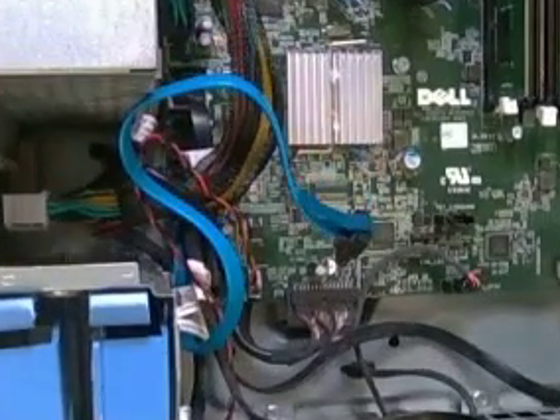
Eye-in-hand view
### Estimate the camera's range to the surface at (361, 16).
~36.6 cm

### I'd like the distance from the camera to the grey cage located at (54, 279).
~20.7 cm

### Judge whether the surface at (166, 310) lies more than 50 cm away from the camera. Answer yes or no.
no

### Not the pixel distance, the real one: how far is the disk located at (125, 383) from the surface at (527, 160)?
~25.0 cm

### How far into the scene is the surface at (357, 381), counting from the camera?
~37.9 cm

